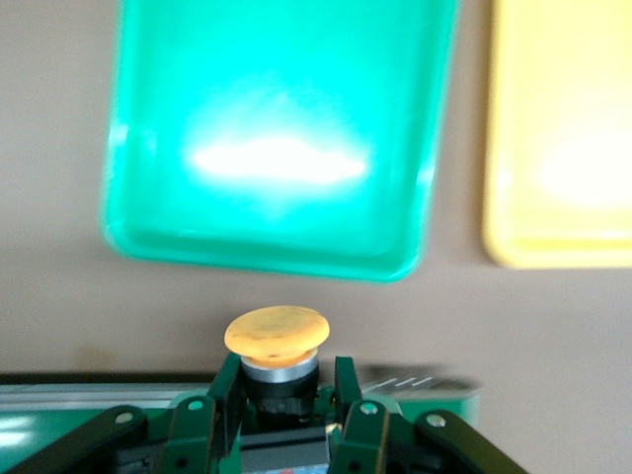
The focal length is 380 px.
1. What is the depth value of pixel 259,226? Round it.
0.32 m
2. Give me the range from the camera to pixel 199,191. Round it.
0.31 m
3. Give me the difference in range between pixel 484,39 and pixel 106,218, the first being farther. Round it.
0.05 m
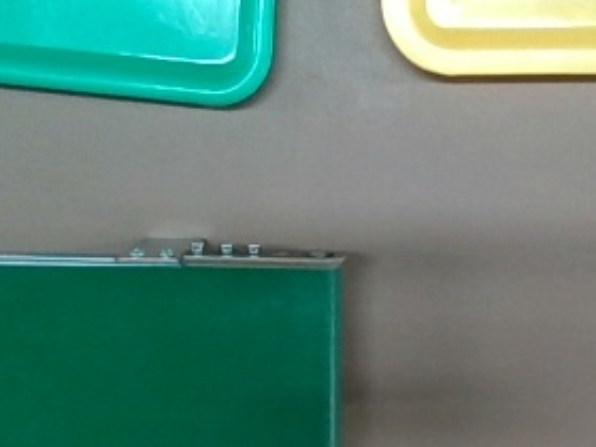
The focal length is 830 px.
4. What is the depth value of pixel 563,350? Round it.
0.48 m
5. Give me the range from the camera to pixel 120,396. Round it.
0.45 m
